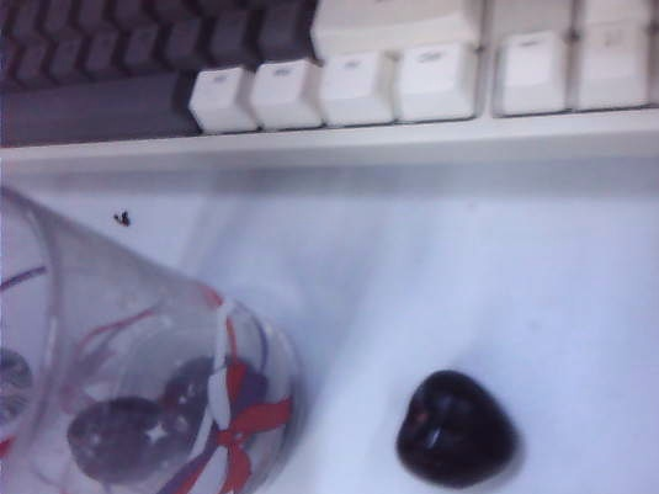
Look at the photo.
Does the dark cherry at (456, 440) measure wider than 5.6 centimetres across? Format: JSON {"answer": false}
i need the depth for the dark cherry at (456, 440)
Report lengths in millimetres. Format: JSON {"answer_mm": 140}
